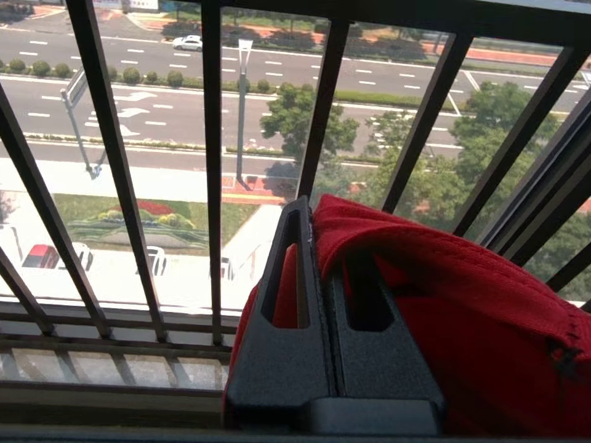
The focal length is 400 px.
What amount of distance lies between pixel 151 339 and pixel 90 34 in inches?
27.23

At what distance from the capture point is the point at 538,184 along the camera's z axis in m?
0.70

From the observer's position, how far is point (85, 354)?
93.2 cm

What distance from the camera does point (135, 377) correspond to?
927 mm

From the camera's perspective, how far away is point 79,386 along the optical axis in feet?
2.94

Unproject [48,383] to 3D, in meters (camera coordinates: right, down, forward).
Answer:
(-0.569, 0.374, 0.887)

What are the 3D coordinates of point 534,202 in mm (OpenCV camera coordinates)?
(406, -33, 698)

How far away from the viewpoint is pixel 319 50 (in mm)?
508

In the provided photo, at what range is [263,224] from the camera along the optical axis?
745 mm

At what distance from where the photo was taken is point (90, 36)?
46.9 cm

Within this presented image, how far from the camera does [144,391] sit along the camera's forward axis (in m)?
0.93

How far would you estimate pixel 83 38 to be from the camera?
0.47 meters

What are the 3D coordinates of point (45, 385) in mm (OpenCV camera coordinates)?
(-576, 378, 887)
